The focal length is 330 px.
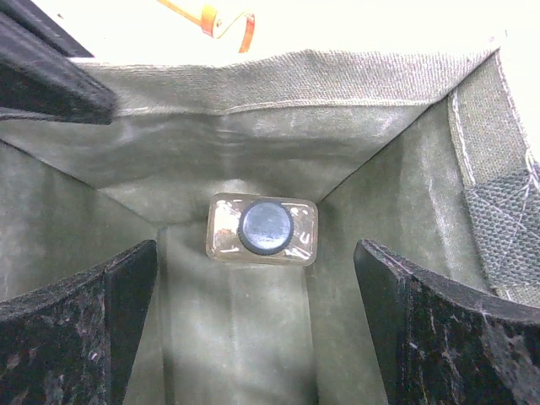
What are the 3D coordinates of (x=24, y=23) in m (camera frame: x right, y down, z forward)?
(-0.065, -0.047, 0.086)

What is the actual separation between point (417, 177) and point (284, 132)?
0.076 m

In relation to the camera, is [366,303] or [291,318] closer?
[366,303]

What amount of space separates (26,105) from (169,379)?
0.321 metres

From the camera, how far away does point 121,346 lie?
11.1 cm

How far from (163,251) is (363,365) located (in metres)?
0.225

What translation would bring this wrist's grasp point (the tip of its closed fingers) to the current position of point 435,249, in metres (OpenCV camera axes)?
(0.088, 0.004, 0.015)

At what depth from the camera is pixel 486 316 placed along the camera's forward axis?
6.2 centimetres

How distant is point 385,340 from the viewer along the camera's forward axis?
0.112 metres

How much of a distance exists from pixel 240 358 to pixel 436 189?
28.3cm

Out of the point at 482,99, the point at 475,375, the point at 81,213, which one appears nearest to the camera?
the point at 475,375

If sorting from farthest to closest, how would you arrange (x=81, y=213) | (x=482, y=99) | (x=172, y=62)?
(x=81, y=213) → (x=482, y=99) → (x=172, y=62)

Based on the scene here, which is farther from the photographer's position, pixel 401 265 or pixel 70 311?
pixel 401 265

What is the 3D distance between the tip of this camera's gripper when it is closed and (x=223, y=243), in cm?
6.3

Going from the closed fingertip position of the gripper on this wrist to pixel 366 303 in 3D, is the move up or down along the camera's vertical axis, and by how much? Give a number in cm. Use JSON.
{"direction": "down", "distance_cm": 2.1}

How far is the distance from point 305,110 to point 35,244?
145 millimetres

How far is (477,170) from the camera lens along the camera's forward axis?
0.138 metres

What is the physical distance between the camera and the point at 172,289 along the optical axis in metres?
0.358

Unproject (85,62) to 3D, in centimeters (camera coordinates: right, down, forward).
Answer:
(-5.7, -4.3, 10.1)

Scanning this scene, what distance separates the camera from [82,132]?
0.145 m

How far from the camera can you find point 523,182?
4.74 inches

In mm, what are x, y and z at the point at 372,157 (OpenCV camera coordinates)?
(64, -30, 210)

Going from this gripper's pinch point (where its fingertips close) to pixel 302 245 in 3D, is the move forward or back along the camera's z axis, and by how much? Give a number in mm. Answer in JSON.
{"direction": "forward", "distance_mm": 62}

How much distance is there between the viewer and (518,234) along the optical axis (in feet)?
0.397

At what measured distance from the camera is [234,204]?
0.700 feet

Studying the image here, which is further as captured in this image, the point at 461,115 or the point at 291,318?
the point at 291,318
